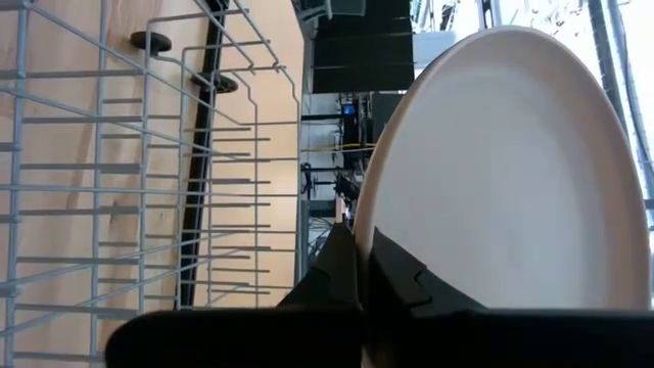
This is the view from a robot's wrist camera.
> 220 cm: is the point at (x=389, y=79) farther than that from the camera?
yes
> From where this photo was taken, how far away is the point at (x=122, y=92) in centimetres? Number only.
38.0
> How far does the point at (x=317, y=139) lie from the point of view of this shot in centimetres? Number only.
344.2
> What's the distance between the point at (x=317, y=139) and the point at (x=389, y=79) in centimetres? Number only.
215.3
